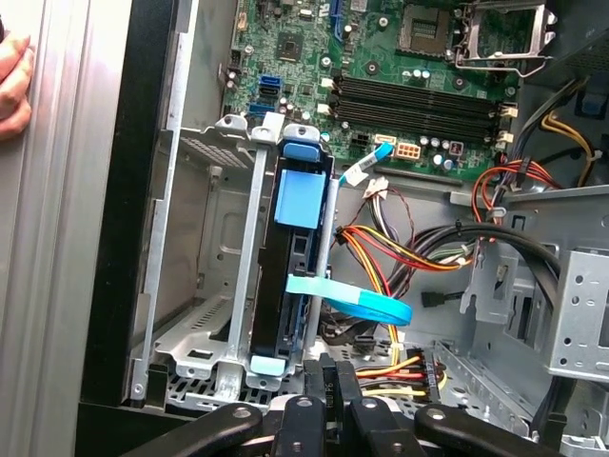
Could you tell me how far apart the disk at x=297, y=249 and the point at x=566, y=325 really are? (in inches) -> It's about 5.3 inches.
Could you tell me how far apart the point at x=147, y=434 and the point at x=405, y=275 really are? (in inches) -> It's about 7.5 inches.
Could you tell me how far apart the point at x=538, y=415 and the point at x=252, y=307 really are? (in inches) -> It's about 6.5 inches.
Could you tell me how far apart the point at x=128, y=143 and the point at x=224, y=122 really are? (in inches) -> It's about 1.7 inches.
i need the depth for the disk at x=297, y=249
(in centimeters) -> I'd estimate 18.9 centimeters.
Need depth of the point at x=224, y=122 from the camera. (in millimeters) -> About 180 millimeters.
